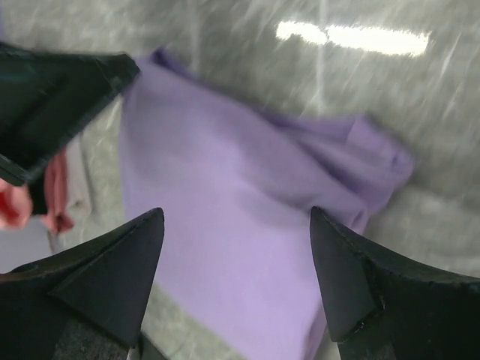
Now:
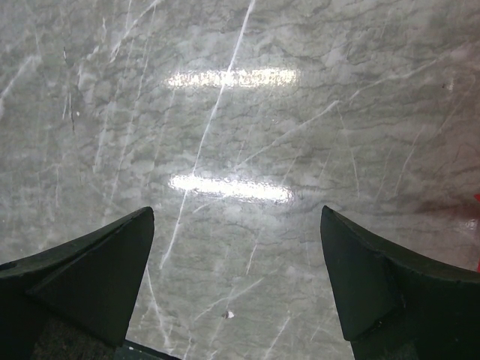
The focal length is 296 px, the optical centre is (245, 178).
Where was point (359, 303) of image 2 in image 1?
on the gripper
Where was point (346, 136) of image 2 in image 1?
out of view
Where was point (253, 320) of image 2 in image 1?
out of view
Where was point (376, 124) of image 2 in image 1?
out of view
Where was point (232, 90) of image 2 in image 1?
out of view
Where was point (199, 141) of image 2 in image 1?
out of view
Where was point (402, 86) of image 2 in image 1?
out of view
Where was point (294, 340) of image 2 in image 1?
out of view
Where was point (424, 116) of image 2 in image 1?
out of view
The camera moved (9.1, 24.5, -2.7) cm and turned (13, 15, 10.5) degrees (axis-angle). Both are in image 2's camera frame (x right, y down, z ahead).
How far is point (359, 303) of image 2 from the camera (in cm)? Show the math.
Same point in image 1: it moves with the camera, so can't triangulate
Depth ≈ 9.6 cm
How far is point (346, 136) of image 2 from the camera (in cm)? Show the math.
Same point in image 1: out of view, so can't triangulate
Depth ≈ 20.3 cm
